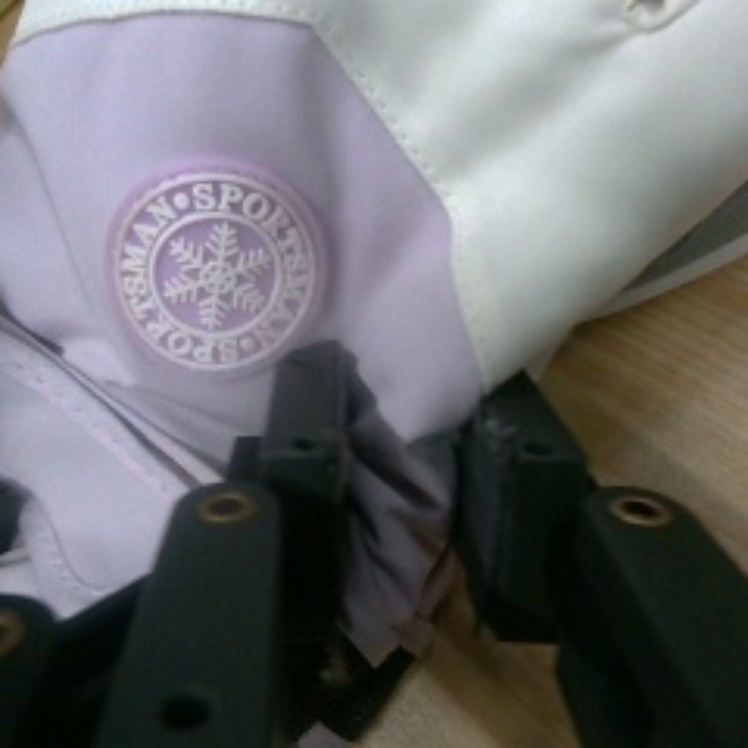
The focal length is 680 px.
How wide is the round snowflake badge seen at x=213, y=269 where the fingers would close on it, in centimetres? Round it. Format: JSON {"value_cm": 3}
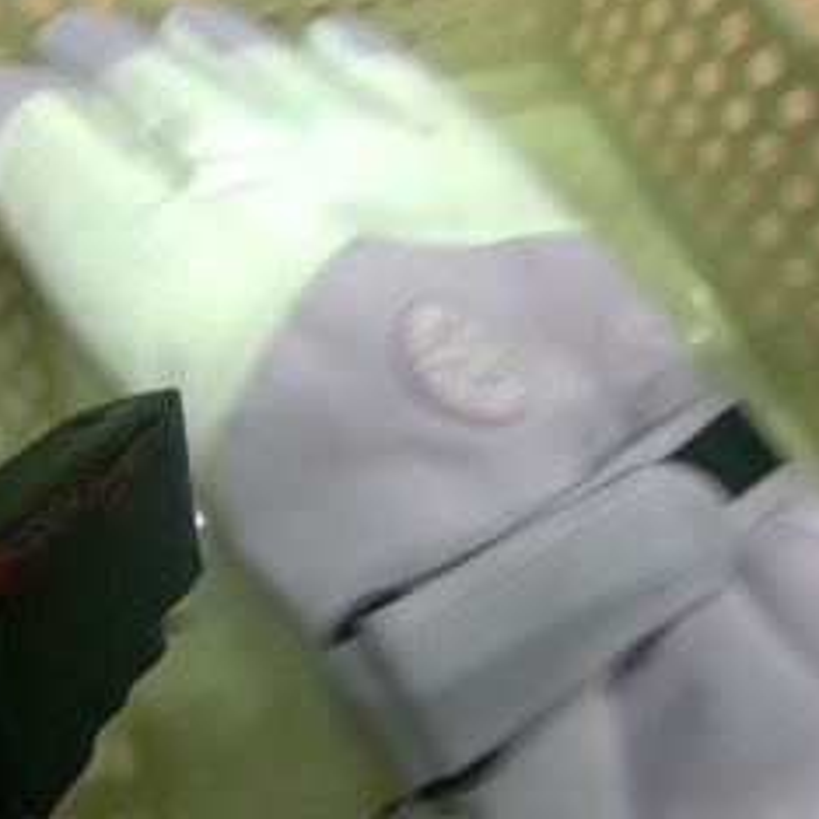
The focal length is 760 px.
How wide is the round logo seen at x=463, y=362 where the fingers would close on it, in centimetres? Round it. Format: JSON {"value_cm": 3}
